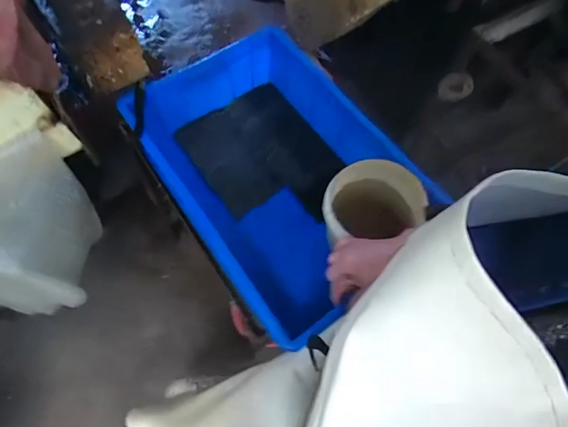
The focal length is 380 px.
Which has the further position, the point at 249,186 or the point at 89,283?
the point at 89,283

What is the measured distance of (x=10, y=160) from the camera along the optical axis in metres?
0.65

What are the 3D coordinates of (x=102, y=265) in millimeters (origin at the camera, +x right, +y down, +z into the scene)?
(-580, 164, 1208)

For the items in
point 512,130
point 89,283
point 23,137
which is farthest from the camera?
point 512,130

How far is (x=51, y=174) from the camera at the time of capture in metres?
0.72

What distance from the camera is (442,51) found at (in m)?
1.29

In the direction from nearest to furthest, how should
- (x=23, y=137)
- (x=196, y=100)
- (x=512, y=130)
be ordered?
(x=23, y=137) < (x=196, y=100) < (x=512, y=130)

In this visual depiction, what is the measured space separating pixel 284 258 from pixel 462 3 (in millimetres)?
917

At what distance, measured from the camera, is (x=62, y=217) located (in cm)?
75.7

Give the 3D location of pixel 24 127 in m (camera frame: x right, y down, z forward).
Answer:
(-0.446, -0.147, 0.647)

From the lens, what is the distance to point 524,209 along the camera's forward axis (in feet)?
0.79

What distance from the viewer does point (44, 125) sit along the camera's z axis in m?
0.68

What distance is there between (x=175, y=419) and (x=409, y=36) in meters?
1.22

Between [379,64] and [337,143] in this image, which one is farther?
[379,64]

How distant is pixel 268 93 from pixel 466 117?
1134 mm

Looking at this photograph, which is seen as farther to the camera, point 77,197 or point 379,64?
point 379,64

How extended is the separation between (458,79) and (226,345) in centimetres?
103.0

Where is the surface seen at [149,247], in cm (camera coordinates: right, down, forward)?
(-44.9, 11.3, 126.6)

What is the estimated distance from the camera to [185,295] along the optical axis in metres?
1.32

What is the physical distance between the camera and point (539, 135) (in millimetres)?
1387

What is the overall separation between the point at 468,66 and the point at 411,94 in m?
0.38

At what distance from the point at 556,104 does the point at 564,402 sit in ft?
6.05

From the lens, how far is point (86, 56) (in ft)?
2.84
